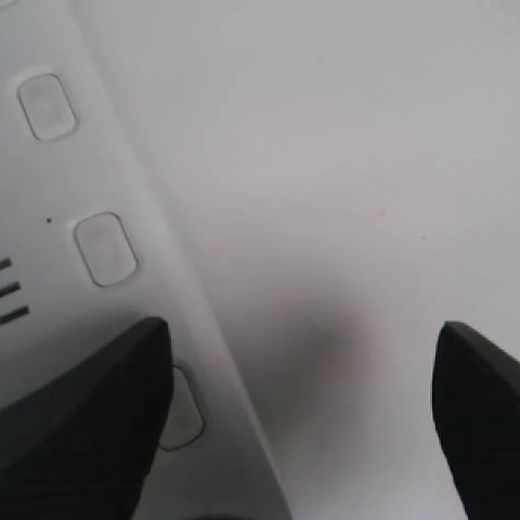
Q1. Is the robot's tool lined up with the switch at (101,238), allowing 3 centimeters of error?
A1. No.

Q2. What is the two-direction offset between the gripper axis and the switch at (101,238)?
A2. 4.9 centimeters left; 2.7 centimeters up.

